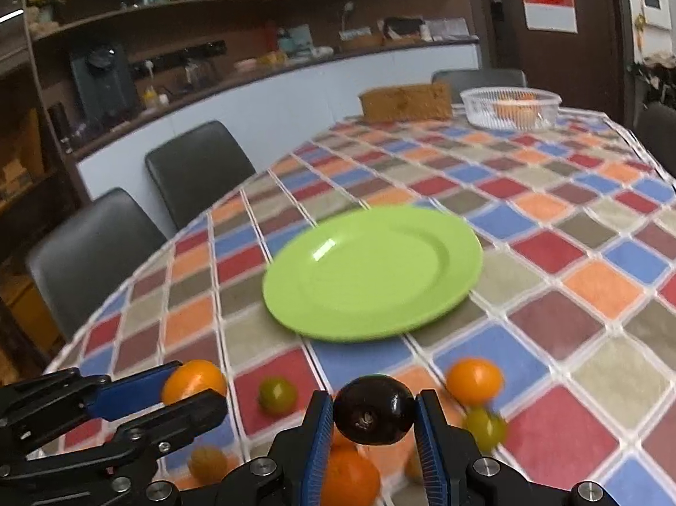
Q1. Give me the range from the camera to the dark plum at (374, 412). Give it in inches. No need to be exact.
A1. ~4in.

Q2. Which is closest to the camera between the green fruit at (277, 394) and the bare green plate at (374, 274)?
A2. The green fruit.

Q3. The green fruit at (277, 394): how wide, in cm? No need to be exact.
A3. ~3cm.

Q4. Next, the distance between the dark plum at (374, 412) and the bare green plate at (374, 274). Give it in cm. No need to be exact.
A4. ~25cm.

